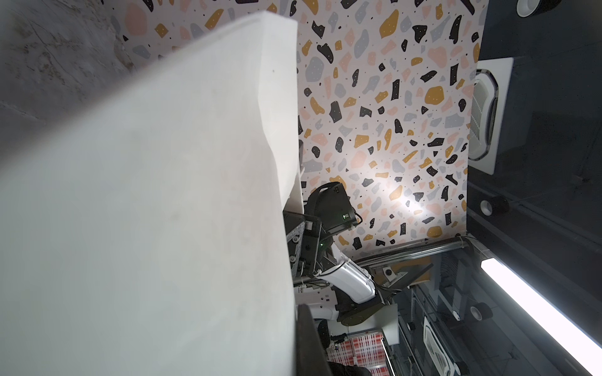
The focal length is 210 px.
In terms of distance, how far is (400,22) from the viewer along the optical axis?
562 mm

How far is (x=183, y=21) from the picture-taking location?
0.518 meters

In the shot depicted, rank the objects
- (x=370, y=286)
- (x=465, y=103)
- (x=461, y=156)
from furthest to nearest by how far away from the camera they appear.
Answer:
(x=461, y=156), (x=465, y=103), (x=370, y=286)

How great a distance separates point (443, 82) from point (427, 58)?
90 millimetres

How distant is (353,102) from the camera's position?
0.644 m

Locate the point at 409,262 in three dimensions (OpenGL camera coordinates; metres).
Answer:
(0.475, -0.265, -0.895)

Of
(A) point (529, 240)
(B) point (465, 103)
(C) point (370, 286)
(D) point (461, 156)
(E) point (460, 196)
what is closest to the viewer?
(C) point (370, 286)

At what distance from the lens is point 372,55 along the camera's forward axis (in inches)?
23.31

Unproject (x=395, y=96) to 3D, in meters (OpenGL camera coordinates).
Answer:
(0.299, 0.286, -0.644)

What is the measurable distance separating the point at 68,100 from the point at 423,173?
0.932 meters

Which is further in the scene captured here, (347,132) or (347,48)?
(347,132)

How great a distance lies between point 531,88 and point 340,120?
1907 millimetres

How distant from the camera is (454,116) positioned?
686 mm

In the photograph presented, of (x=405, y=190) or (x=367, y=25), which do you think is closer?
(x=367, y=25)

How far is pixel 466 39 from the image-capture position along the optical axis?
0.589m

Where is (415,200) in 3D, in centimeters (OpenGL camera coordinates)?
(45.5, -1.6, -81.1)

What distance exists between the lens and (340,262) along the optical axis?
0.412 meters

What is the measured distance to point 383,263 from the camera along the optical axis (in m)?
0.877

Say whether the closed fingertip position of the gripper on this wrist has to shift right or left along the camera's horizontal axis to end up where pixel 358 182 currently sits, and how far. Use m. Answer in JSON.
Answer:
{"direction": "right", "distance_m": 0.220}

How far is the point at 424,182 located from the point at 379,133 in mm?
263

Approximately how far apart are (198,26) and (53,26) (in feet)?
0.901

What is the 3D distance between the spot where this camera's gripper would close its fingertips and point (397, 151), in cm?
74.2

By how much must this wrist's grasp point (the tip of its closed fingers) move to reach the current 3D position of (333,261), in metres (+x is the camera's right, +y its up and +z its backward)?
(0.067, -0.064, -0.299)

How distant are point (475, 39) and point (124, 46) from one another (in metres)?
0.930

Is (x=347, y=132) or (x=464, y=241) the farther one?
(x=464, y=241)

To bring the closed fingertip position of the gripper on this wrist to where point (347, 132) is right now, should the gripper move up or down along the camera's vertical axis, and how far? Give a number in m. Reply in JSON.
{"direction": "up", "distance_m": 0.243}

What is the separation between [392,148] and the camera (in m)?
0.718
